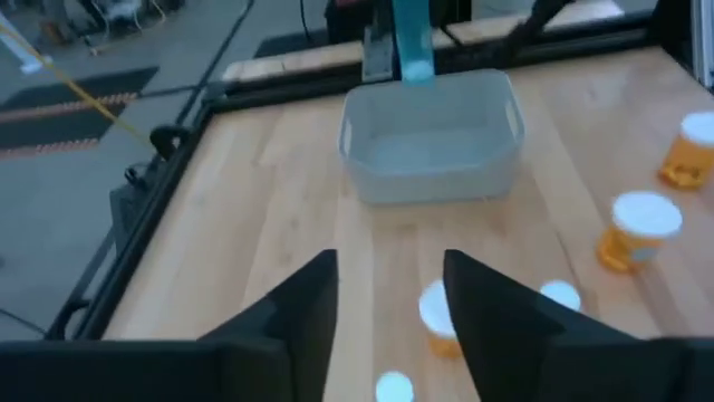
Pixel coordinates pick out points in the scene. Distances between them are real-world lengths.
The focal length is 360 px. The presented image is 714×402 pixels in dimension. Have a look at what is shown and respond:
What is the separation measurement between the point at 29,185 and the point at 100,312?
8.407ft

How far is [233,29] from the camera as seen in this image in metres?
3.031

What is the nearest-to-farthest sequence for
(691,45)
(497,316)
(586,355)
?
(586,355)
(497,316)
(691,45)

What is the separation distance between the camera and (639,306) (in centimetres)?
30.4

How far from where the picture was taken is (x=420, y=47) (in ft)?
0.734

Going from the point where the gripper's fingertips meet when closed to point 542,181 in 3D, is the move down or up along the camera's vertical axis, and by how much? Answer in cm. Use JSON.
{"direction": "up", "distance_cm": 4.5}

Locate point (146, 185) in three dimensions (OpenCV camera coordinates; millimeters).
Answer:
(-603, -52, 1015)

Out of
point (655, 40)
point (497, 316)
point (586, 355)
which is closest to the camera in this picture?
point (586, 355)

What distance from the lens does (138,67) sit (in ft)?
10.187

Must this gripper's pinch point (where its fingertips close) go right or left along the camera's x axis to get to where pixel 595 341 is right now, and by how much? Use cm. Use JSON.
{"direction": "right", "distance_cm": 2.6}

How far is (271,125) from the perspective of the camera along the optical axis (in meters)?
0.588

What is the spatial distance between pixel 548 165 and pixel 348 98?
0.251 metres

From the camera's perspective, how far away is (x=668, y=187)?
1.219ft

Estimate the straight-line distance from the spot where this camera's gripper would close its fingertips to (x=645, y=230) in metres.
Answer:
0.269

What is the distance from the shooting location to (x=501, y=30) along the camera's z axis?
623 mm

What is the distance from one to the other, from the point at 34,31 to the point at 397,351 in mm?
5737

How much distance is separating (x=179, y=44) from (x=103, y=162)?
1578 mm

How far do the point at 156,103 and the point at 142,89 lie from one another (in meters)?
0.347

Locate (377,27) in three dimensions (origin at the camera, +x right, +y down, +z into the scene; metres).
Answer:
(0.034, -0.337, 0.685)

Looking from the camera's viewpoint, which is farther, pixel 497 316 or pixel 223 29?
pixel 223 29

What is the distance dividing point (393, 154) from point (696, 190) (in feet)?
1.063

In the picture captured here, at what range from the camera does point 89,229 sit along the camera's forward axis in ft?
6.054

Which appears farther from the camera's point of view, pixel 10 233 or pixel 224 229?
pixel 10 233

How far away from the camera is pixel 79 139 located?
248.6 centimetres

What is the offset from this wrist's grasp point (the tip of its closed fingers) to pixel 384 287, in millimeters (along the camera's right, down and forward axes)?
(14, 64, 253)

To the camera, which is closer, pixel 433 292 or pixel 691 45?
pixel 433 292

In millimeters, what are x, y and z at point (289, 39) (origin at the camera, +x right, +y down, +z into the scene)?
(-559, -1310, 2862)
